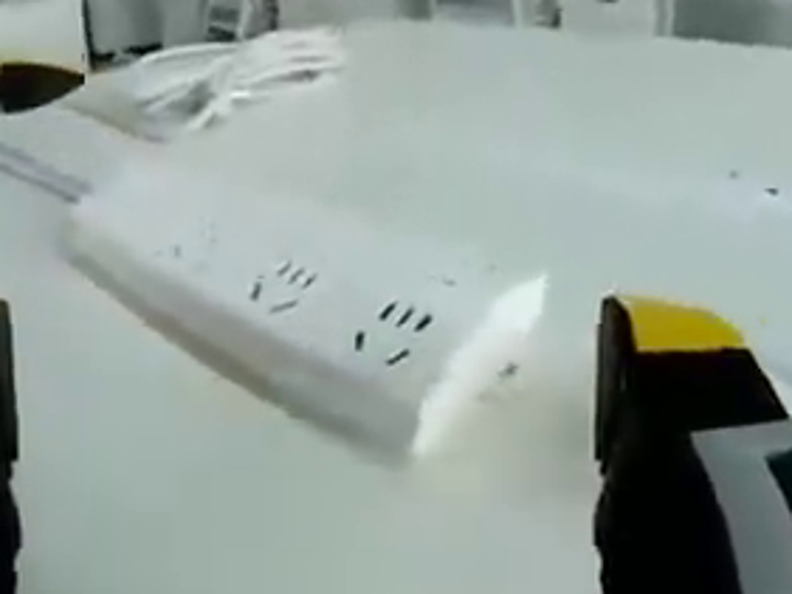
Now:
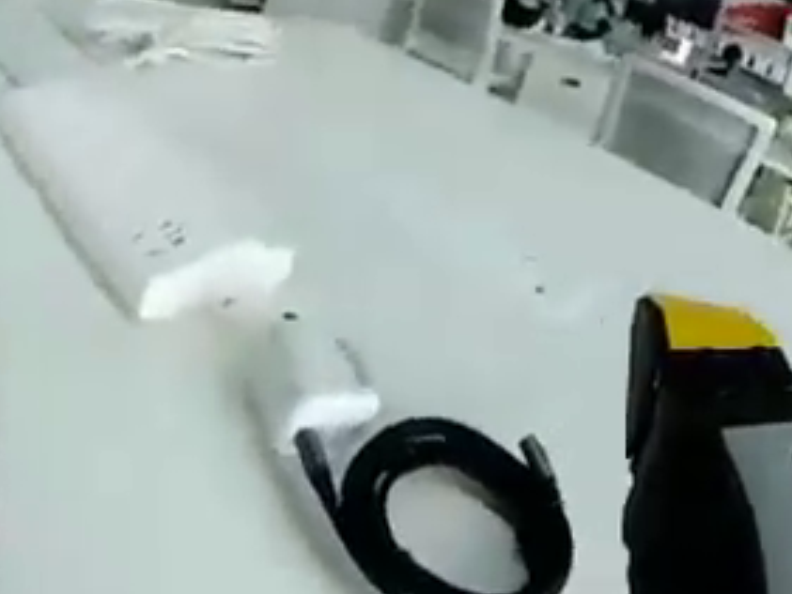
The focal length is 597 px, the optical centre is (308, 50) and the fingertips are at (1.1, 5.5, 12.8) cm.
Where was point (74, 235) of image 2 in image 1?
[260, 371]
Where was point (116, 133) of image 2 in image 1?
[226, 212]
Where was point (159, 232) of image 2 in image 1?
[385, 323]
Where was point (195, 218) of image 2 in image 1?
[423, 277]
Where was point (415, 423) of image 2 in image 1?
out of view
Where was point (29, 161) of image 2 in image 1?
[140, 291]
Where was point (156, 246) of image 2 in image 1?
[398, 344]
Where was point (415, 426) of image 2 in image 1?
out of view
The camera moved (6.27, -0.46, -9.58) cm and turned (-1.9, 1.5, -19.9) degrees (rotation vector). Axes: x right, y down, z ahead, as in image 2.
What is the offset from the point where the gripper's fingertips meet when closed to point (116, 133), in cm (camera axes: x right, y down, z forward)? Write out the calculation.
Match in image 1: (226, 212)
Lens distortion: too large to triangulate
Depth by eye ≈ 35.7 cm
Right of the camera ≈ -12.0 cm
Down from the camera ≈ 5.2 cm
From the fingertips = (right, down, depth) - fingertips = (-12.0, 5.2, 35.7) - (1.1, 5.5, 12.8) = (-13.1, -0.3, 22.9) cm
Would closing now pinch that exact spot? no
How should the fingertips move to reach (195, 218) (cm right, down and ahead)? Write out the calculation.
Match in image 1: (423, 277)
Lens distortion: large, but it has little effect on this depth
Without the rotation = (423, 277) rotated by (1.9, -1.5, 19.9) degrees = (327, 277)
Shift in x = 327 - 195 = 132 px
Pixels from centre = 327 - 308 = 19 px
Depth = (focal length * move right - pixels from centre * move ahead) / shift = (597 * 6.27 - 19 * (-9.58)) / 132 = (3743.19 - (-182.02)) / 132 = 3925.21 / 132 = 29.7 cm
Right of the camera ≈ -5.8 cm
Down from the camera ≈ 8.7 cm
From the fingertips = (right, down, depth) - fingertips = (-5.8, 8.7, 29.7) - (1.1, 5.5, 12.8) = (-6.9, 3.2, 16.9) cm
Would closing now pinch that exact spot? no
